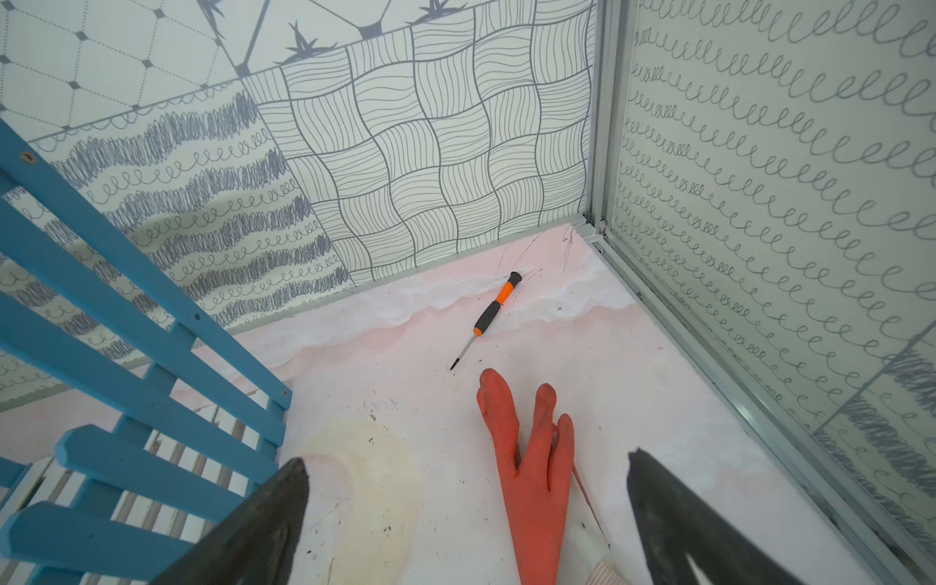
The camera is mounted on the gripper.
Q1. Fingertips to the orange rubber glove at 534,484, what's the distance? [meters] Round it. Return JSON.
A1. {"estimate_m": 0.18}

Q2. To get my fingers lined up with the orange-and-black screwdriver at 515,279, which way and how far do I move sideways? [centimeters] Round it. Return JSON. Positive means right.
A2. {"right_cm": 6}

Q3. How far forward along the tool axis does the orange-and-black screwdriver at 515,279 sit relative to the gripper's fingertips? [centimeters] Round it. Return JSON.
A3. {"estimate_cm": 31}

